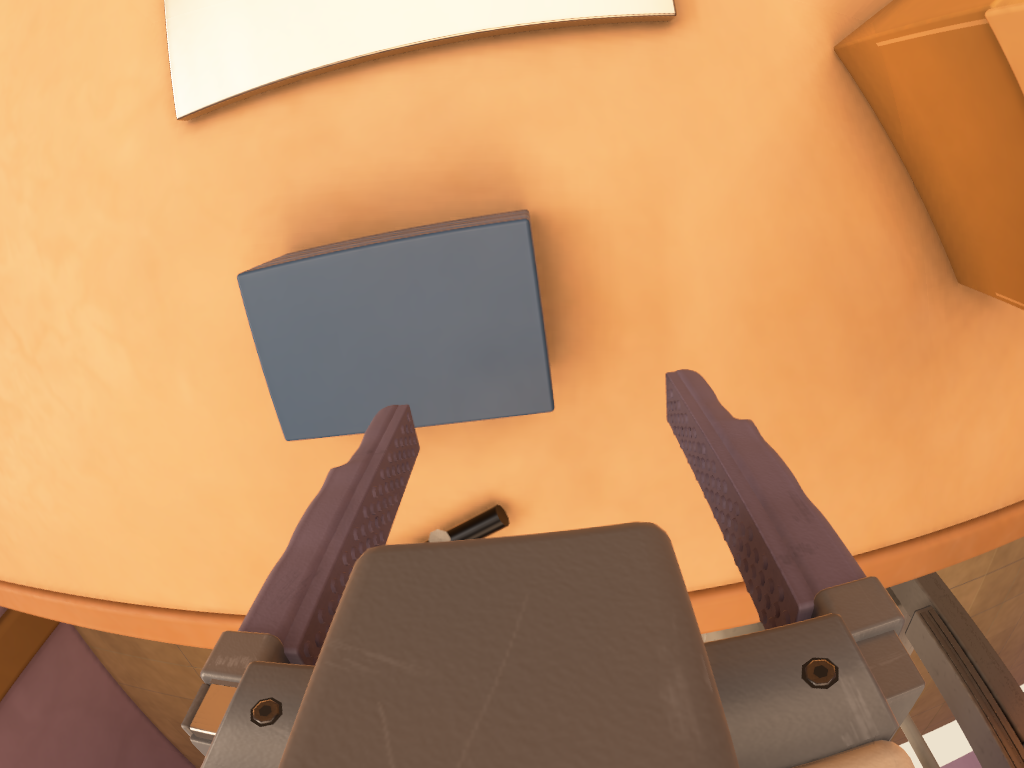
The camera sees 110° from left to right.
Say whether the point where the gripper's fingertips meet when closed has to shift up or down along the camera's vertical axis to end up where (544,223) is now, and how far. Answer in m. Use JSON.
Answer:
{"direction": "up", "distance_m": 0.093}

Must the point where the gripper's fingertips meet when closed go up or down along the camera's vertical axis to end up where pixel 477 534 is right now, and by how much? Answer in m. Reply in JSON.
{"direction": "down", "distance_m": 0.088}

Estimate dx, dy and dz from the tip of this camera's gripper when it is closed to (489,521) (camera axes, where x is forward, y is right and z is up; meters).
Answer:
(0.161, -0.023, -0.078)

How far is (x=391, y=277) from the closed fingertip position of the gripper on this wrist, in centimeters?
10.0

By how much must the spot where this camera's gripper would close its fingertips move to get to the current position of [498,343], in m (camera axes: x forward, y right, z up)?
(0.067, -0.015, 0.027)

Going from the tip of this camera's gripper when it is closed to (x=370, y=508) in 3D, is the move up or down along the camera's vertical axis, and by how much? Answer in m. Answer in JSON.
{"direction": "down", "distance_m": 0.021}

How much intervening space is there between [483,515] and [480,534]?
1.3 centimetres

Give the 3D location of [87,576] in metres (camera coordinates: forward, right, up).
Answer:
(0.405, -0.441, -0.200)

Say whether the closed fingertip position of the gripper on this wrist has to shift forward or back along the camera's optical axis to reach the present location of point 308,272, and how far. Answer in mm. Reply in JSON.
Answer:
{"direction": "forward", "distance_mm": 57}

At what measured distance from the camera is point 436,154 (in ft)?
0.850

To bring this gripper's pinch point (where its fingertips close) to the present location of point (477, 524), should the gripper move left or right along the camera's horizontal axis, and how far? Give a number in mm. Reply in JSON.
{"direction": "left", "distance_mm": 31}

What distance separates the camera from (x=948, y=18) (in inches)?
5.08

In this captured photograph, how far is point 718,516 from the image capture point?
113 millimetres

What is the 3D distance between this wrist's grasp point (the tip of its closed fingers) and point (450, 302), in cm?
8.3

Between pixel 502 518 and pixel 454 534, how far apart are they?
0.034m

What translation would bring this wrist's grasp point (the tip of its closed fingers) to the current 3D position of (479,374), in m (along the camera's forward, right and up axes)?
(0.073, -0.023, 0.013)

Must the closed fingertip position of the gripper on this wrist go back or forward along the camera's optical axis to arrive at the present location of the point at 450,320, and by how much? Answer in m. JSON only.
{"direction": "forward", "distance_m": 0.064}

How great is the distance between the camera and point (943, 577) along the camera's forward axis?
158.6 cm

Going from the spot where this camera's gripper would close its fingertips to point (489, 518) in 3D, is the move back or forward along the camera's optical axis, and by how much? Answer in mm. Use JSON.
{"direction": "forward", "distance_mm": 161}
